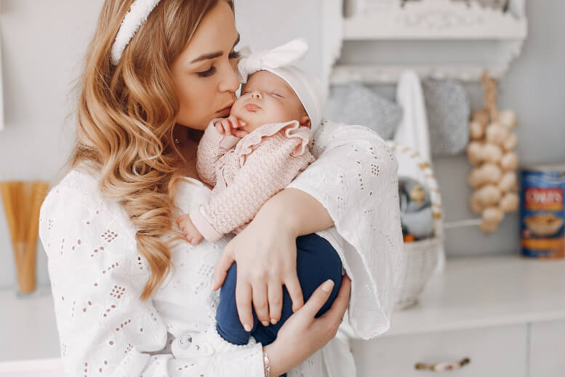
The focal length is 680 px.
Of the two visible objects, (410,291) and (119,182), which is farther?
(410,291)

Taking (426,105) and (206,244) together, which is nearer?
(206,244)

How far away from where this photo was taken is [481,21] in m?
2.00

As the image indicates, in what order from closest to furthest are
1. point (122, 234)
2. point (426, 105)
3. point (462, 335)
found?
point (122, 234)
point (462, 335)
point (426, 105)

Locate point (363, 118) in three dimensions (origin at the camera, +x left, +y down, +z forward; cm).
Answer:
(-24, -20, 197)

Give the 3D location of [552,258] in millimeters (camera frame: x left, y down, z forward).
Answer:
(-878, 226, 2206)

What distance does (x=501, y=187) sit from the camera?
2109 millimetres

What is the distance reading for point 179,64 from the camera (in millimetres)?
1061

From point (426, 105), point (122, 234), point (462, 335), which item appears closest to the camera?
point (122, 234)

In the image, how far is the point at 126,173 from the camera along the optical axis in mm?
1039

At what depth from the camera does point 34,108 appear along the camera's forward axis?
1.86 metres

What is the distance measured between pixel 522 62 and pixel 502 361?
0.99 m

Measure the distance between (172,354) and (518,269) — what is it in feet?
4.57

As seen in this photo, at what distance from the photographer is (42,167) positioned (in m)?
1.88

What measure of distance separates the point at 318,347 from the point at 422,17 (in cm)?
125

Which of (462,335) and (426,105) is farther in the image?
(426,105)

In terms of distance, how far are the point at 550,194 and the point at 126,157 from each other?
5.14ft

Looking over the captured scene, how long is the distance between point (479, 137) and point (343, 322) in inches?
31.8

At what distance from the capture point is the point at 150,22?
3.38 feet

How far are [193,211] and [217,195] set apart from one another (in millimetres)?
42

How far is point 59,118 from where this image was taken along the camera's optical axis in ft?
6.14

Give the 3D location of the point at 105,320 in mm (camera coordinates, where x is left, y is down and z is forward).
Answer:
(242, 181, 945)

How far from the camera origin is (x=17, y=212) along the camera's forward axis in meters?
1.79
